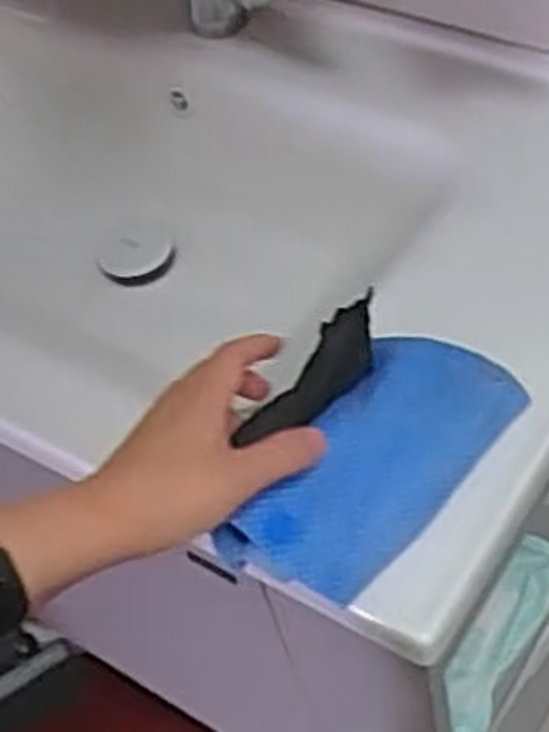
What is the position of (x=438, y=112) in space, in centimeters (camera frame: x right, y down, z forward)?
(12.8, -19.8, 83.7)

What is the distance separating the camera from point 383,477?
0.59 meters

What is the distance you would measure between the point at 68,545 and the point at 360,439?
0.574 ft

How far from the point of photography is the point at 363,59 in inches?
34.66

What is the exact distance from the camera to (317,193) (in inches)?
35.17

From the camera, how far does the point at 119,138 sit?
95.3 centimetres

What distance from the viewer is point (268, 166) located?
0.91 m

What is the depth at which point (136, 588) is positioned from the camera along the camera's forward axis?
0.95 metres

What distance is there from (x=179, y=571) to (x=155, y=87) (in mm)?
404

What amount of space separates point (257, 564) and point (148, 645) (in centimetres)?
43.5

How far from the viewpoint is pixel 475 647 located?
2.558ft

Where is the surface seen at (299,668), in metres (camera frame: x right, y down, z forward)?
(0.023, 0.249, 0.920)

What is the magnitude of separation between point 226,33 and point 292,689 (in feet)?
1.81

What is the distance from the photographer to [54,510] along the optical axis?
1.634 feet

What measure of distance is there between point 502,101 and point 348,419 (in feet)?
1.14

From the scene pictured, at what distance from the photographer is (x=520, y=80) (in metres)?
0.83

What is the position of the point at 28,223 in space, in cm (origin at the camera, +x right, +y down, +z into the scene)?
(-21.4, -12.7, 98.6)

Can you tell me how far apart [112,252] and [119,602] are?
0.979 ft
